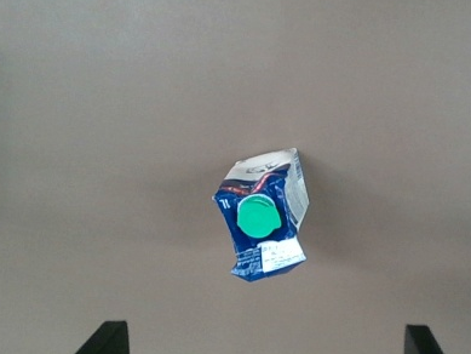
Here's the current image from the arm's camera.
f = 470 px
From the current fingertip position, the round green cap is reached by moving 2.2 cm to the left, 0.1 cm up and 20.1 cm forward.
